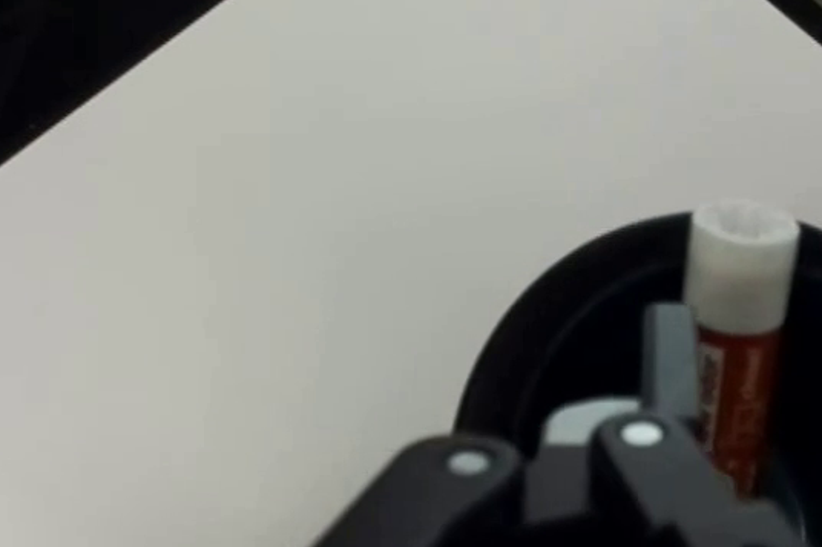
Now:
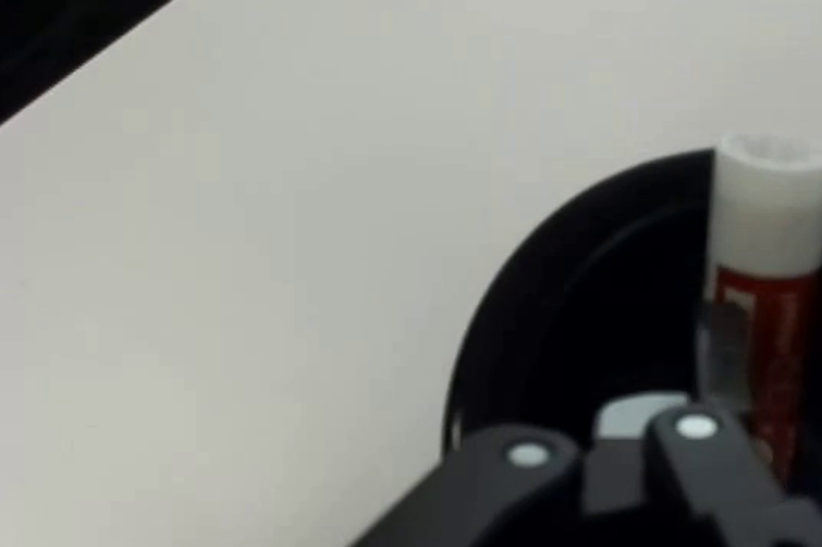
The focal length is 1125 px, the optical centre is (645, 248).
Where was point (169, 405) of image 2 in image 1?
[179, 425]
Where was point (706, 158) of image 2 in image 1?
[682, 224]
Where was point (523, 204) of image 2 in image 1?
[509, 237]
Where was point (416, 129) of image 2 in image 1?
[409, 164]
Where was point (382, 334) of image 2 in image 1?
[377, 359]
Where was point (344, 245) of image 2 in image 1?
[341, 275]
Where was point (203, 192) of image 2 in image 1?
[209, 223]
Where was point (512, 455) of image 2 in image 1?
on the gripper
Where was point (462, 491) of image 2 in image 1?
on the gripper
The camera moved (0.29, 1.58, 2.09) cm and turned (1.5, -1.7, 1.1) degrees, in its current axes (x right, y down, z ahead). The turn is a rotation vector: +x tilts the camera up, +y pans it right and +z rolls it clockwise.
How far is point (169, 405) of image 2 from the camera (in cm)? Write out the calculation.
Match in image 1: (179, 425)
Lens distortion: small
Without the rotation = (179, 425) rotated by (-1.5, 1.7, -1.1) degrees = (219, 462)
Shift in y = 462 − 405 = 57 px
Pixels from centre = 462 − 248 = 214 px
Depth = (focal length × move down − pixels from centre × move ahead) / shift = (1125 × 1.58 − 214 × 2.09) / 57 = (1777.5 − 447.26) / 57 = 1330.24 / 57 = 23.3 cm
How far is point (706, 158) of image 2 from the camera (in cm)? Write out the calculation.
Match in image 1: (682, 224)
Lens distortion: small
Without the rotation = (682, 224) rotated by (-1.5, 1.7, -1.1) degrees = (715, 252)
Shift in y = 252 − 158 = 94 px
Pixels from centre = 252 − 248 = 4 px
Depth = (focal length × move down − pixels from centre × move ahead) / shift = (1125 × 1.58 − 4 × 2.09) / 94 = (1777.5 − 8.36) / 94 = 1769.14 / 94 = 18.8 cm
